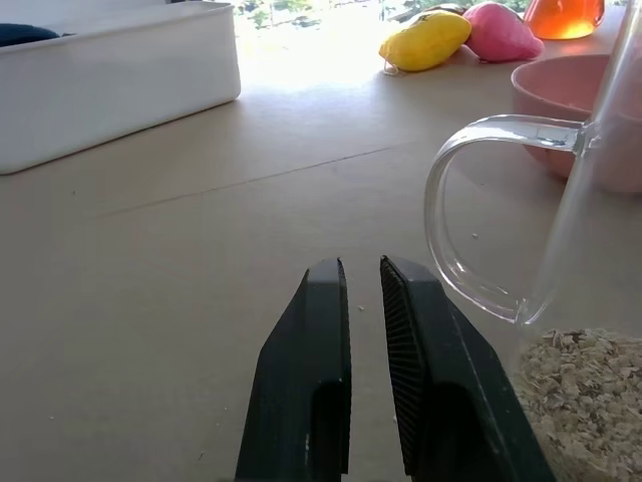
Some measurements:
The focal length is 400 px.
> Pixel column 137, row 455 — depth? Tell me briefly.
Roughly 0.138 m.
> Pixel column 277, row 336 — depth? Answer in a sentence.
The depth is 0.068 m.
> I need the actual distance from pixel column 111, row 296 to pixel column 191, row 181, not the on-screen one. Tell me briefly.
Around 0.130 m, point to point.
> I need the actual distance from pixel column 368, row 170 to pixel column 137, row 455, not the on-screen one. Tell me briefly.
Looks like 0.229 m.
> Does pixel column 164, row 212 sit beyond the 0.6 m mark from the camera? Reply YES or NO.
NO.
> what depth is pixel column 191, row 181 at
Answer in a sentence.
The depth is 0.310 m.
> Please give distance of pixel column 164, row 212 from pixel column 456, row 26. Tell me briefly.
~0.399 m
